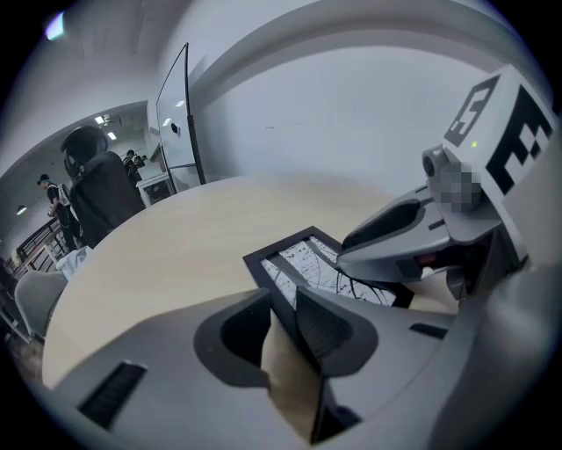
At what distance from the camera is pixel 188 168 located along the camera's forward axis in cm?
174.9

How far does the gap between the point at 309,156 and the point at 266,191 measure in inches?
14.30

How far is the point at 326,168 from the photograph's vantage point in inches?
24.26

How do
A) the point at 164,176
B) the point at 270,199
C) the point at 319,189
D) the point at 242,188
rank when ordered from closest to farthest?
1. the point at 270,199
2. the point at 319,189
3. the point at 242,188
4. the point at 164,176

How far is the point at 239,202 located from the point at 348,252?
0.340 m

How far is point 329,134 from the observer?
0.525 meters

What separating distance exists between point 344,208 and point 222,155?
122.3 centimetres

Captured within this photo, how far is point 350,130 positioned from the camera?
0.462m

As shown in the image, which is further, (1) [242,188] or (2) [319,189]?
(1) [242,188]

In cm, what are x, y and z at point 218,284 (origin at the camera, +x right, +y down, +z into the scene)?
(-8.2, 7.8, 15.4)

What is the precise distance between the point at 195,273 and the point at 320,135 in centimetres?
70.4

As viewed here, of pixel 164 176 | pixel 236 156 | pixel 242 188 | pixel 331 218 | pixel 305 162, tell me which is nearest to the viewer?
pixel 331 218

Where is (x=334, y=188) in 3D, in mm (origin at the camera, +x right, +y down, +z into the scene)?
(186, -127, 443)

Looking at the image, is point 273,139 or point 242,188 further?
point 273,139

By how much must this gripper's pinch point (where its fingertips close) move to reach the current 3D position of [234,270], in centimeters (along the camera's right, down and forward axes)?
(-7.5, 1.1, 6.5)

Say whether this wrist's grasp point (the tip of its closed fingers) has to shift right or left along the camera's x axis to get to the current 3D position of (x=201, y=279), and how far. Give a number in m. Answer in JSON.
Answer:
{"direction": "left", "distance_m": 0.118}

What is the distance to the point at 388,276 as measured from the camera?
3.07 inches

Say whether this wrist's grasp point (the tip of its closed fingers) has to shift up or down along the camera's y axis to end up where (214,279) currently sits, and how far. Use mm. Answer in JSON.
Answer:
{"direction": "down", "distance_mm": 21}

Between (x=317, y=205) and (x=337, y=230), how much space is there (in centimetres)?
11.6

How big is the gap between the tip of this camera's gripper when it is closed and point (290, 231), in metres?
0.142

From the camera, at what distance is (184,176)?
1.986 meters

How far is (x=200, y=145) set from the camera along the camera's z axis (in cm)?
127.2

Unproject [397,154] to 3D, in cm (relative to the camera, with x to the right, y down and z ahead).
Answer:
(46.1, -28.0, 39.1)

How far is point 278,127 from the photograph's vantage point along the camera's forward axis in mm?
659

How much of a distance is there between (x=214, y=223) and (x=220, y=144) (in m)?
1.125

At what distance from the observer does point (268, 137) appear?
2.400ft
